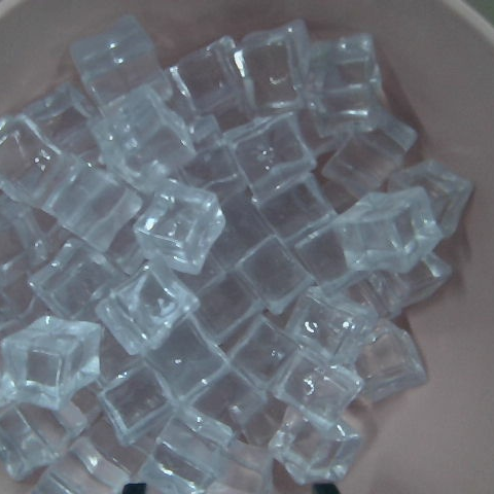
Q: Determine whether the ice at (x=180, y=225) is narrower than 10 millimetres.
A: No.
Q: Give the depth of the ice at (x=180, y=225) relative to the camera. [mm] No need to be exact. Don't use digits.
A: One hundred fifty-seven millimetres.
